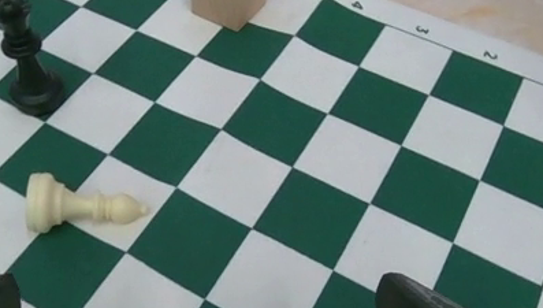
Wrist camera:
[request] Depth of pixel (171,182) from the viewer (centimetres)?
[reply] 25.4 centimetres
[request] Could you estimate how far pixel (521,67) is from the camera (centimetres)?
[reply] 31.7 centimetres
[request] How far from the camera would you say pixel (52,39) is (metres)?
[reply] 0.305 metres
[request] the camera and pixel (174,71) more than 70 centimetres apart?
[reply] no
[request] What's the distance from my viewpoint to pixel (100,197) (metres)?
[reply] 0.233 metres
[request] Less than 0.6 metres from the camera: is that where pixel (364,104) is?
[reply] yes
